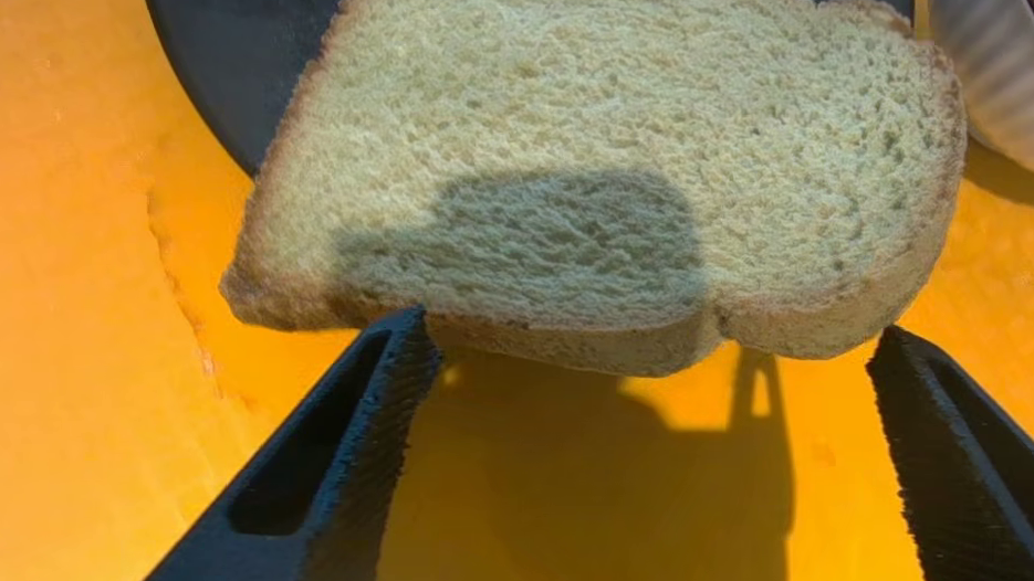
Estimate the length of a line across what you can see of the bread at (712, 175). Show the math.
Real span: about 12.7 cm
Edges: (259, 175), (960, 175)
Span in pixels = 960 - 259 = 701 px
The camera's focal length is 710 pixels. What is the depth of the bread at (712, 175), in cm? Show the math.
Distance from the camera = focal length * real span / span in pixels = 710 * 12.7 / 701 = 12.9 cm
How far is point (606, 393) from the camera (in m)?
0.18
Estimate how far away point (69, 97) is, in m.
0.17
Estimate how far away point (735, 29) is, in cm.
13.2
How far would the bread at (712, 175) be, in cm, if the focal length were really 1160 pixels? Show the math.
Distance from the camera = focal length * real span / span in pixels = 1160 * 12.7 / 701 = 21.0 cm
